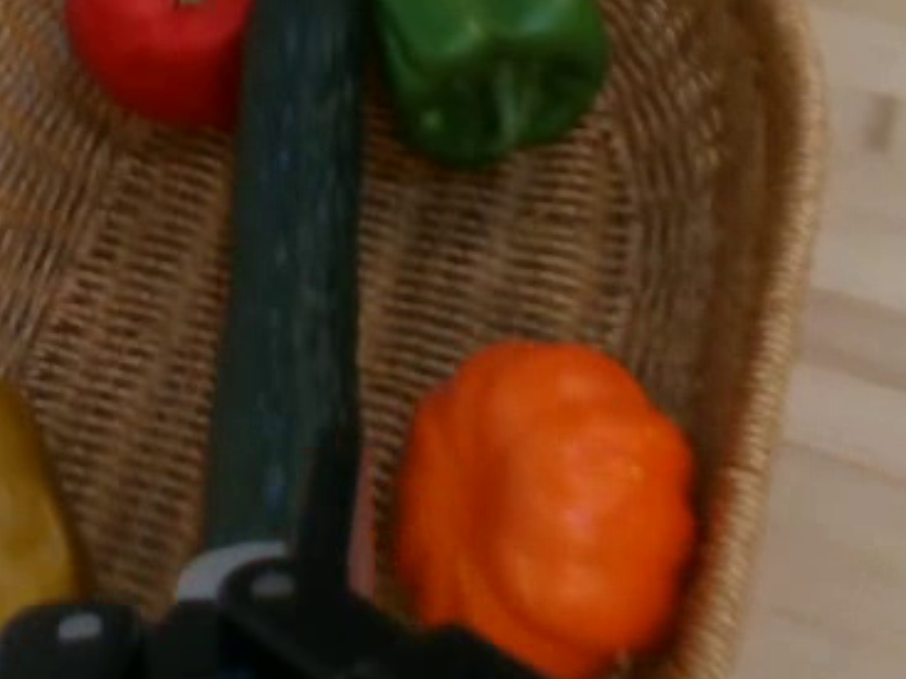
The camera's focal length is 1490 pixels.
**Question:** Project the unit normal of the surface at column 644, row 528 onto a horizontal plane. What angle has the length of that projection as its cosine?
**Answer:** Roughly 53 degrees

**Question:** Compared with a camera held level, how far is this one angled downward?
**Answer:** Roughly 64 degrees

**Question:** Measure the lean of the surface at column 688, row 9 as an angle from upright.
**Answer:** Roughly 16 degrees

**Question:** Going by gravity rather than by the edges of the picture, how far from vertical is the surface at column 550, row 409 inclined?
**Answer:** Roughly 81 degrees

